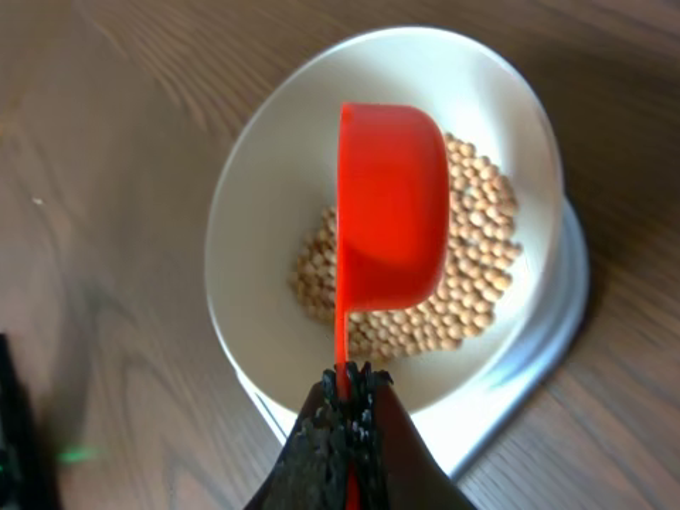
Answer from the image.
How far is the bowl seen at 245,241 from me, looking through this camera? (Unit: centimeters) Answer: 24.3 centimeters.
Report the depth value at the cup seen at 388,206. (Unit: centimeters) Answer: 11.3 centimeters.
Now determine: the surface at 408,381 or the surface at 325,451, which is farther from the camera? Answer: The surface at 408,381.
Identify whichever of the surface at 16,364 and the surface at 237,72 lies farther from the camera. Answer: The surface at 16,364.
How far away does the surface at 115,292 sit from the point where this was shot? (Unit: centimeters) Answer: 46.3 centimeters.
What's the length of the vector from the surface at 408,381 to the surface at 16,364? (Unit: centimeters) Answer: 54.6 centimeters.
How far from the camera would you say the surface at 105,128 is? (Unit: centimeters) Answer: 54.7 centimeters.
